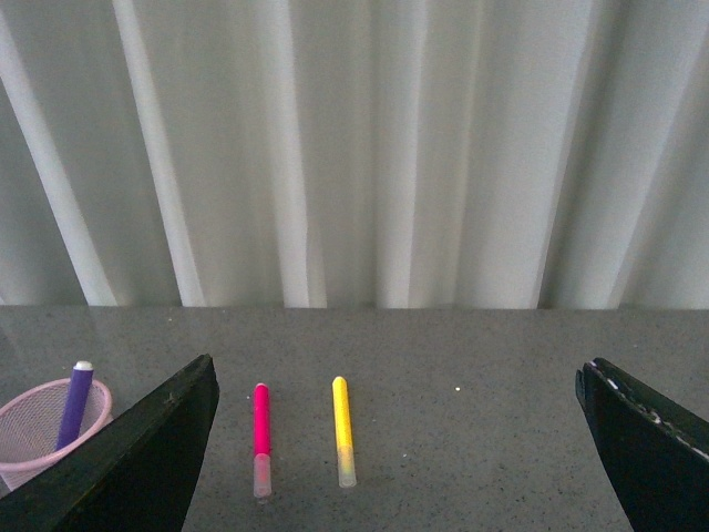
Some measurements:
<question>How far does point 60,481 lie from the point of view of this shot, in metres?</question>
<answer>0.062 metres</answer>
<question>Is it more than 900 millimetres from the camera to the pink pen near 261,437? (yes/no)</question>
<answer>no</answer>
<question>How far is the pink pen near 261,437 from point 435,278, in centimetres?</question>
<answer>35.1 centimetres</answer>
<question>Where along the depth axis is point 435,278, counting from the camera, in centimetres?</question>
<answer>66.6 centimetres</answer>
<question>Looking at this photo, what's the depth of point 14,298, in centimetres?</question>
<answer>67.0 centimetres</answer>
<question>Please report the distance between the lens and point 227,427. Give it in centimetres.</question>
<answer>45.8 centimetres</answer>
